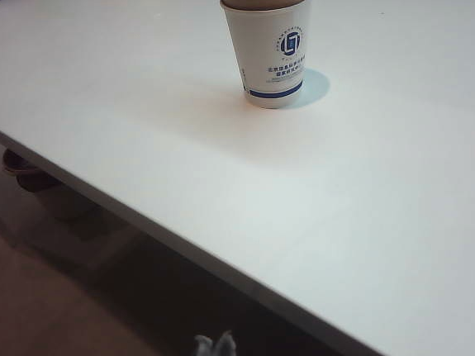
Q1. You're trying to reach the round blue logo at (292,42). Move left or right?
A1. right

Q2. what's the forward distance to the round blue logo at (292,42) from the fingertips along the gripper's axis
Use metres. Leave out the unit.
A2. 0.255

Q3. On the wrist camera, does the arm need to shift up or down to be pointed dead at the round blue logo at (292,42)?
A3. up

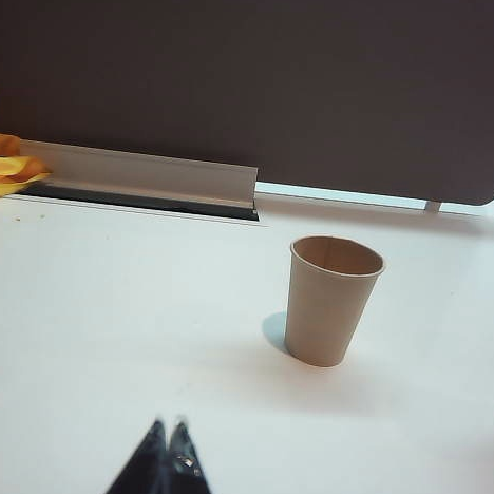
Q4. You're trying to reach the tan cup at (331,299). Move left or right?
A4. right

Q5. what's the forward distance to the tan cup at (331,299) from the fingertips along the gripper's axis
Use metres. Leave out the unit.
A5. 0.235

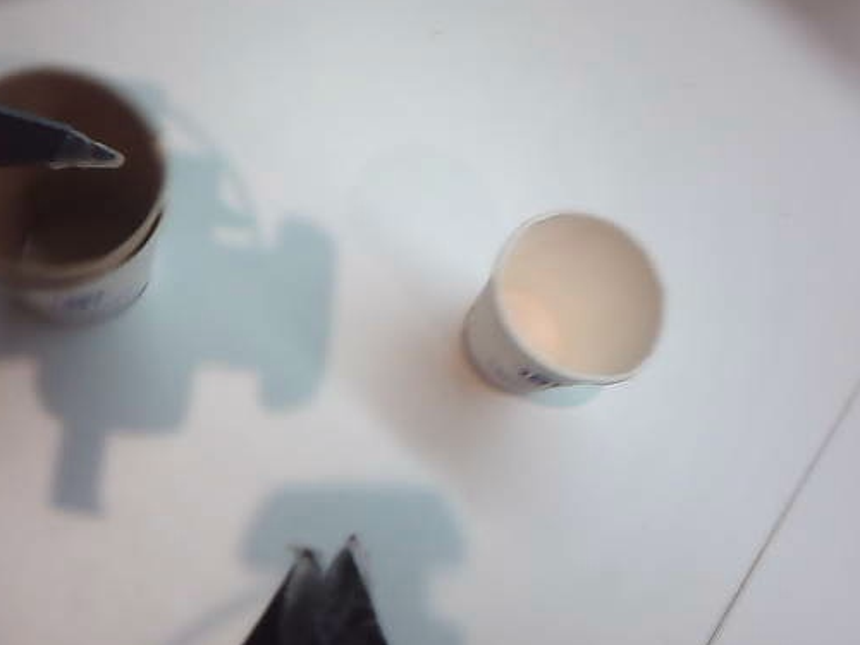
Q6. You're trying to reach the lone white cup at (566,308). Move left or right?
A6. right

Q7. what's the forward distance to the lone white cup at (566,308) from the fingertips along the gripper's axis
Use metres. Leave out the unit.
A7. 0.252

